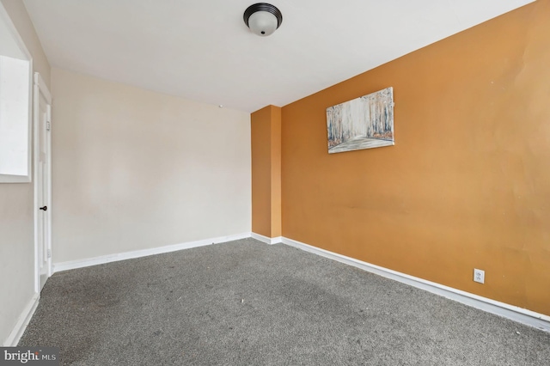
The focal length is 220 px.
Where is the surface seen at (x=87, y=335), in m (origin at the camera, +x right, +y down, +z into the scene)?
(-1.37, 1.12, 1.64)

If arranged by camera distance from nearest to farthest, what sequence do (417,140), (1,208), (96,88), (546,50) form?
(1,208)
(546,50)
(417,140)
(96,88)

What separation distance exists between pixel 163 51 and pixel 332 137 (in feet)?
7.63

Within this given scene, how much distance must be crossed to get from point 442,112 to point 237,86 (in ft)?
8.49

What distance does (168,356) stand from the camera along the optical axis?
4.77ft

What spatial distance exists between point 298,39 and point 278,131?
2.02 metres

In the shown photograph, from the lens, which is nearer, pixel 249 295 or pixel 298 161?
pixel 249 295

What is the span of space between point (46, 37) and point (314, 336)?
3658 mm

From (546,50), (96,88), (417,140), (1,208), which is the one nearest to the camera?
(1,208)

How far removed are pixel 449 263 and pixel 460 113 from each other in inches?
57.2

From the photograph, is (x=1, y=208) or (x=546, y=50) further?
(x=546, y=50)

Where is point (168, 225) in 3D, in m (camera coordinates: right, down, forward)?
(-1.72, 0.69, 3.65)

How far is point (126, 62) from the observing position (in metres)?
2.67

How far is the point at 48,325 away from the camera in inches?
69.0

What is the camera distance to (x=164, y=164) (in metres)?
3.61

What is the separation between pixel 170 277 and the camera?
2654 millimetres

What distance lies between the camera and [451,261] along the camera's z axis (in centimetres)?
220

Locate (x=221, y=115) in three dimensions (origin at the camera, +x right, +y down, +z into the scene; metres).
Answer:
(-1.00, -1.26, 4.19)

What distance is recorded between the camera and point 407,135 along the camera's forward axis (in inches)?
98.5

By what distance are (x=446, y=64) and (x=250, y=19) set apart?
1.94 meters

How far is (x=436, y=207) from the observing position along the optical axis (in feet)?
7.55

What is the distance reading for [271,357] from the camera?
1449 millimetres

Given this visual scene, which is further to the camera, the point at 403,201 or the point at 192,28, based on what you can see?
the point at 403,201
